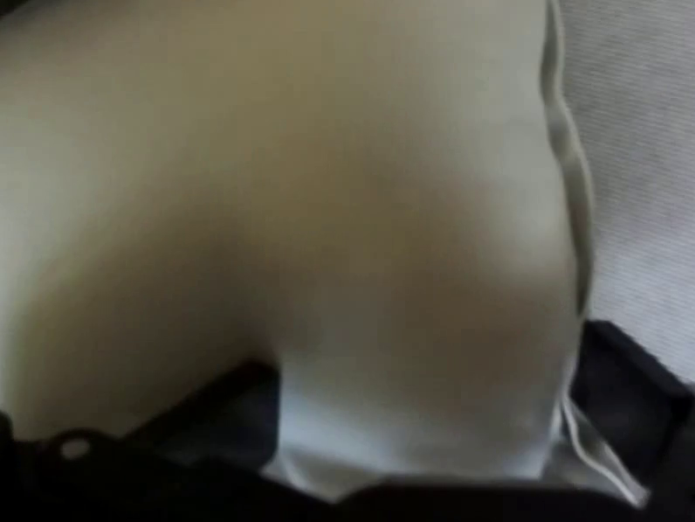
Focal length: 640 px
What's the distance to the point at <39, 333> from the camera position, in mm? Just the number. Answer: 154
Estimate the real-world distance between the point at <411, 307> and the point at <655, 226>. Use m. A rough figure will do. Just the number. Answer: 0.10
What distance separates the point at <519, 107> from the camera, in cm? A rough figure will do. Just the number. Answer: 15
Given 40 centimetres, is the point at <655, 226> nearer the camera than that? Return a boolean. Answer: true
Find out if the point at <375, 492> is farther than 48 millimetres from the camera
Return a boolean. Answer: true
